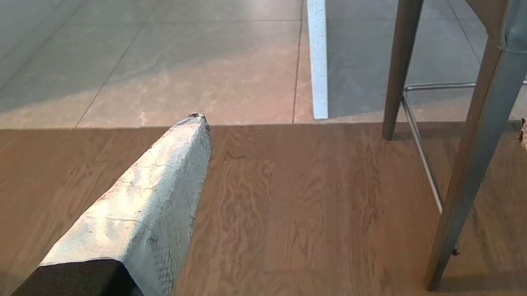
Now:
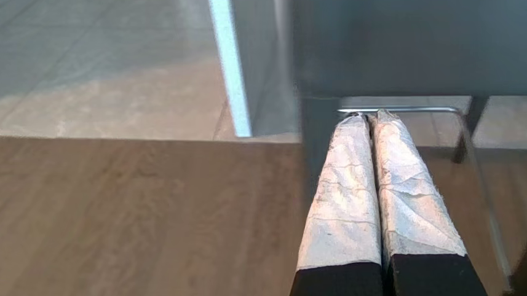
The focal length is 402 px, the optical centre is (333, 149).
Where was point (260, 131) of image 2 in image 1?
[335, 113]
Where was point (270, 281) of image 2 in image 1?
[377, 247]
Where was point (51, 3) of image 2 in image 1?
[101, 2]
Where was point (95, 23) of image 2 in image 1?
[149, 19]
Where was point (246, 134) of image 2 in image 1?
[324, 116]
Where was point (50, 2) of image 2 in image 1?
[99, 2]
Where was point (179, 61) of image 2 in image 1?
[240, 51]
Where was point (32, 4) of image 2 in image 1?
[83, 4]
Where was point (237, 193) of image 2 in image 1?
[327, 170]
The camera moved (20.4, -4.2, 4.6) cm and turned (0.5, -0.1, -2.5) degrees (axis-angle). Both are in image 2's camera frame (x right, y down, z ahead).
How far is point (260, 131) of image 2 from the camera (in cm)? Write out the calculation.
Match in image 1: (335, 113)
Lens distortion: small
With the camera's turn undone = (335, 113) rotated by (-0.5, 0.1, 2.5) degrees = (337, 117)
Disparity in x = 337 - 260 = 77 px
Pixels from centre = 337 - 333 = 4 px
Depth = (focal length * move right - pixels from centre * move ahead) / disparity = (402 * 20.4 - 4 * 4.6) / 77 = (8200.8 - 18.4) / 77 = 8182.4 / 77 = 106.3 cm
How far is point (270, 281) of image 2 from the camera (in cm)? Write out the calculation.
Match in image 1: (377, 247)
Lens distortion: small
With the camera's turn undone = (377, 247) rotated by (-0.5, 0.1, 2.5) degrees = (373, 253)
Disparity in x = 373 - 270 = 103 px
Pixels from centre = 373 - 333 = 40 px
Depth = (focal length * move right - pixels from centre * move ahead) / disparity = (402 * 20.4 - 40 * 4.6) / 103 = (8200.8 - 184) / 103 = 8016.8 / 103 = 77.8 cm
